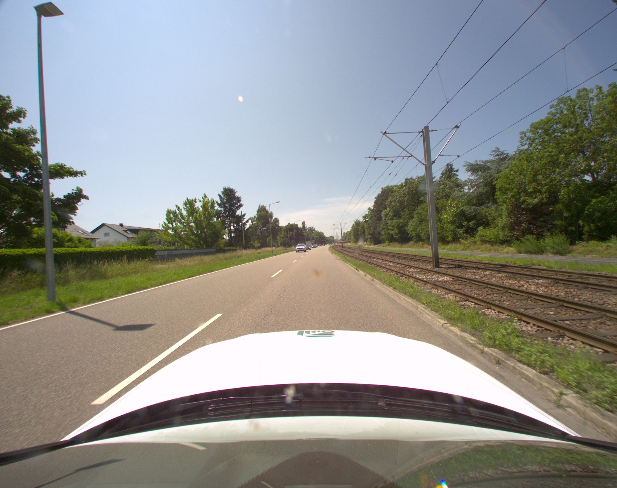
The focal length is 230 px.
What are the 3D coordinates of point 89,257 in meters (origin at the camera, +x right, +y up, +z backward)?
(-18.03, -1.18, -18.65)

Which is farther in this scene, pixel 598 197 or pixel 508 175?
pixel 508 175

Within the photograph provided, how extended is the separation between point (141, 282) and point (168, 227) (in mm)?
32712

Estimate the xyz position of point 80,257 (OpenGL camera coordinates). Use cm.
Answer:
(-1804, -115, -1791)

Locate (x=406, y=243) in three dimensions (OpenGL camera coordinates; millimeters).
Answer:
(18526, -105, -45504)

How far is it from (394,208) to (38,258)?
4802 cm

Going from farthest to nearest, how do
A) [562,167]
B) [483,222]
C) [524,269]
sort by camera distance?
[483,222], [562,167], [524,269]

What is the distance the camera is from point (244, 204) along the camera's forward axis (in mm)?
59942

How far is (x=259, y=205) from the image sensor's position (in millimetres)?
73773

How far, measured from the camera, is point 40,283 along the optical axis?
29.7ft

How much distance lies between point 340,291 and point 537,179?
2099 cm

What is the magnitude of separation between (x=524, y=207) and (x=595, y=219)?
395cm

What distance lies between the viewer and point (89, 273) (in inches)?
442

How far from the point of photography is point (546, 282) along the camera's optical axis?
265 inches

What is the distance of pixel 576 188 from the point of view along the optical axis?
15652 mm

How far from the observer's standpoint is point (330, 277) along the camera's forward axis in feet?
33.0

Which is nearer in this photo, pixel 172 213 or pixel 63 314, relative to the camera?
pixel 63 314

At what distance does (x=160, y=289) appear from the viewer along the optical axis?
28.6 ft

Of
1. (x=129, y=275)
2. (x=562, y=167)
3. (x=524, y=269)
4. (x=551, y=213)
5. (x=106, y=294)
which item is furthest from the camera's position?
(x=551, y=213)

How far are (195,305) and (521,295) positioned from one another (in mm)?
8294

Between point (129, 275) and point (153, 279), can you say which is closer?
point (153, 279)

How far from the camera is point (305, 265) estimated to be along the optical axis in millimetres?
16277

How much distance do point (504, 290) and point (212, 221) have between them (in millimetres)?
40058
